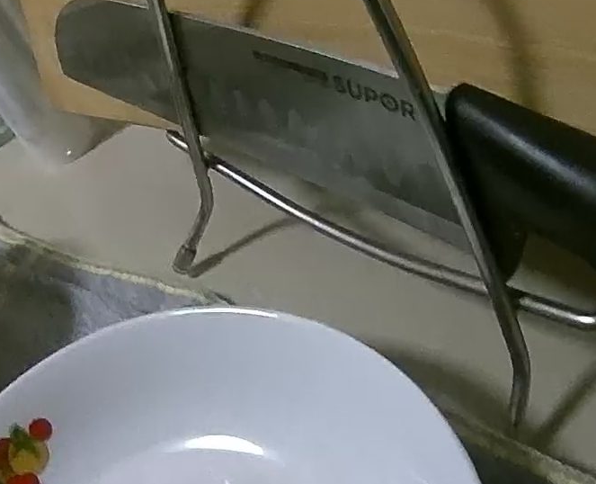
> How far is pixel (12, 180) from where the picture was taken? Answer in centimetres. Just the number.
36.6
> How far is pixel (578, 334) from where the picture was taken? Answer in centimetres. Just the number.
17.8
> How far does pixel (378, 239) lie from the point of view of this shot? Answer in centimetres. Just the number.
22.9
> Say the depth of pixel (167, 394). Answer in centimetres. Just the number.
18.6
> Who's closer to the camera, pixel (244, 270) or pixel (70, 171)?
pixel (244, 270)
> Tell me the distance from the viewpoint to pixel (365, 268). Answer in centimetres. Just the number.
22.2
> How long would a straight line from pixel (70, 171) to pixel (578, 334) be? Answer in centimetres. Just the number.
26.8
